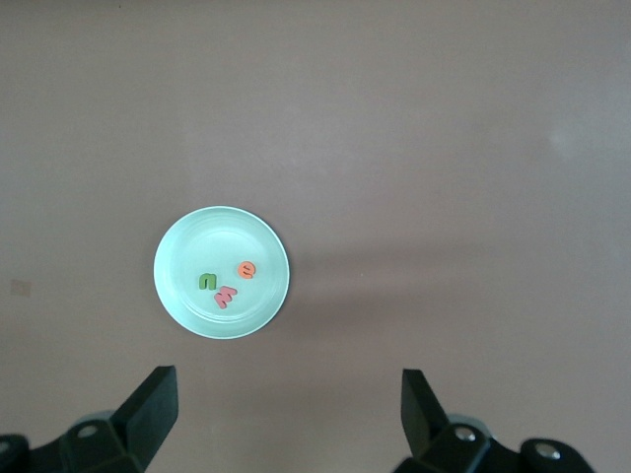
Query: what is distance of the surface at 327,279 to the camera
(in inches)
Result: It's roughly 23.1 inches from the lens.
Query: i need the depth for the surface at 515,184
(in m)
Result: I'd say 0.571 meters.
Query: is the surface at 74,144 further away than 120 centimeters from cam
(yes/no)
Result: No
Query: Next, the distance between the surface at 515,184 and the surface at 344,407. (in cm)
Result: About 43.5 centimeters, straight-line.
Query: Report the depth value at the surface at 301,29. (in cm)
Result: About 54.5 centimeters.
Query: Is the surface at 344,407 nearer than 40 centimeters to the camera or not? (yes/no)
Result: No
